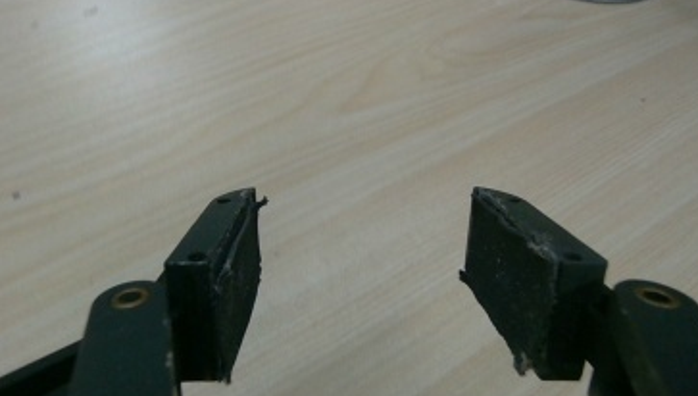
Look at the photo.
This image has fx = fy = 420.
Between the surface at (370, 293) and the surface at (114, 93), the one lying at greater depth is the surface at (114, 93).
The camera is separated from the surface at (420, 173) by 210 millimetres.
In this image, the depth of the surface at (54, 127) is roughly 202 millimetres.
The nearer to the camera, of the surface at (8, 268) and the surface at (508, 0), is the surface at (8, 268).
